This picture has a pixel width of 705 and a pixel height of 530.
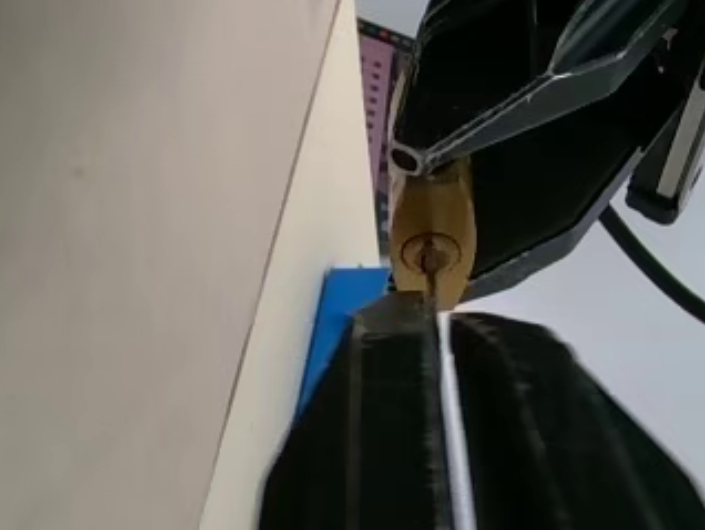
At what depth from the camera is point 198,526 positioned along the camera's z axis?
14.20 inches

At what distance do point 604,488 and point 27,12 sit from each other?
18.7 centimetres

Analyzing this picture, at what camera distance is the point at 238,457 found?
1.348ft

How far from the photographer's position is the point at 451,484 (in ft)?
0.216

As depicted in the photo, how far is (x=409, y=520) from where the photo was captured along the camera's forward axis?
63 millimetres

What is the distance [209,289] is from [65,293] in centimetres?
12.5

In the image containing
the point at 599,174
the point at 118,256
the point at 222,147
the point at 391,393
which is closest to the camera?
the point at 391,393

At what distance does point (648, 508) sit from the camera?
65 mm

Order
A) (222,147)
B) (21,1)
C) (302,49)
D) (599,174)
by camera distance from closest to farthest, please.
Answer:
(599,174), (21,1), (222,147), (302,49)

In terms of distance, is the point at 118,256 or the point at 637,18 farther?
the point at 118,256

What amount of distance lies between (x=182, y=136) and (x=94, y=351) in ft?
0.308

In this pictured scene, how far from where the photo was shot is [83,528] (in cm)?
25.8

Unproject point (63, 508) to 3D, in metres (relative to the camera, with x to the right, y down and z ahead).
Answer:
(-0.081, 0.069, 0.245)

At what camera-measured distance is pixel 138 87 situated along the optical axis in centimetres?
27.2

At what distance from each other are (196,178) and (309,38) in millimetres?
210

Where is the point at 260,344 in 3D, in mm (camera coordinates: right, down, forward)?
(-46, 41, 443)

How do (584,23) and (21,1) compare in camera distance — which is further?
(21,1)

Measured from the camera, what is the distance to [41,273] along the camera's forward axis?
22.4 centimetres

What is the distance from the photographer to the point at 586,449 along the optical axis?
0.069 meters

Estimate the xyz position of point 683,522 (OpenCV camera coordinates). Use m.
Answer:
(0.026, 0.020, 0.066)

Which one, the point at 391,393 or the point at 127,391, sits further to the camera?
the point at 127,391
